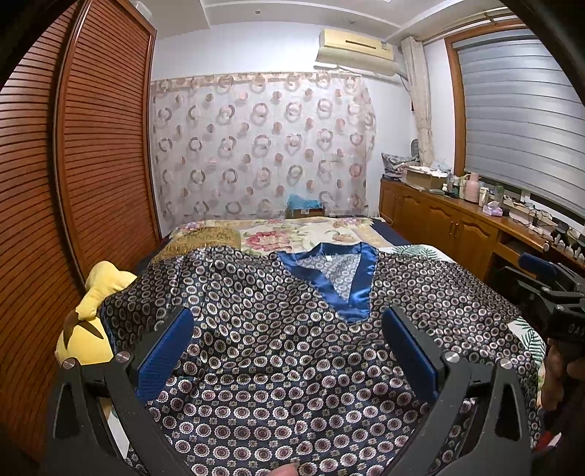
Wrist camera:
Operator: how much deeper in the frame is the surface at (414, 140) than the surface at (378, 257)
I need it in cm. Return JSON.
Robot: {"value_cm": 149.0}
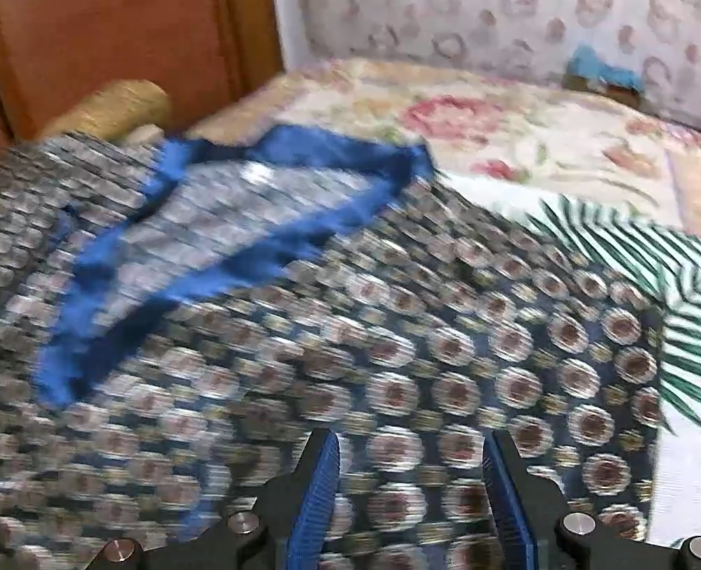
Operator: how much deeper in the frame is the surface at (404, 73) than the surface at (583, 550)
I need it in cm. Return JSON.
Robot: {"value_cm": 109.5}
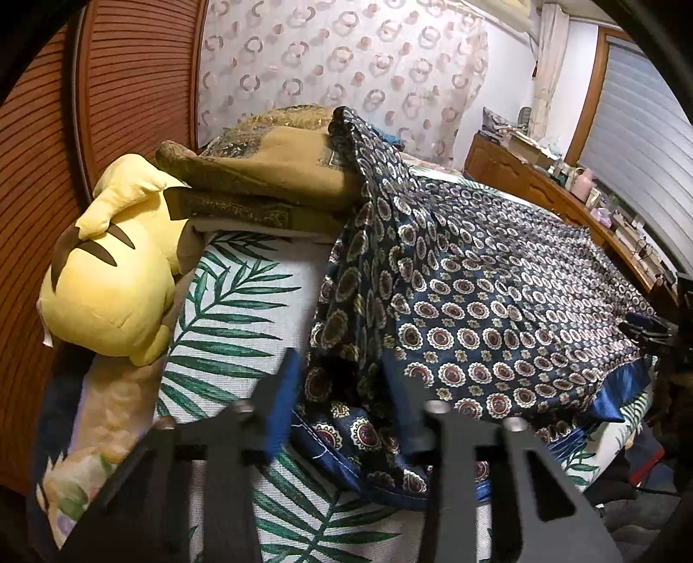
Operator: how much deeper in the frame is the surface at (391, 316) than the surface at (377, 390)
I need it in cm. Return JSON.
Robot: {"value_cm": 3.6}
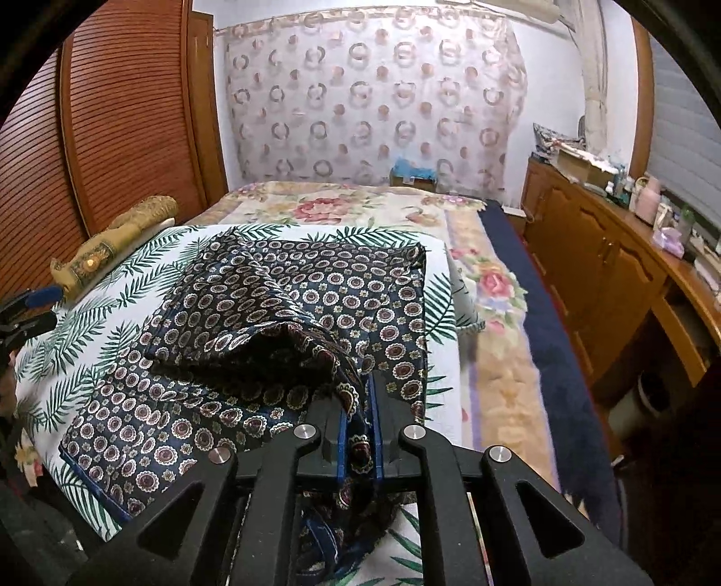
Operator: how much deeper in the frame is the surface at (585, 410) than the surface at (367, 317)
I need it in cm. Return JSON.
Robot: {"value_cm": 19.6}
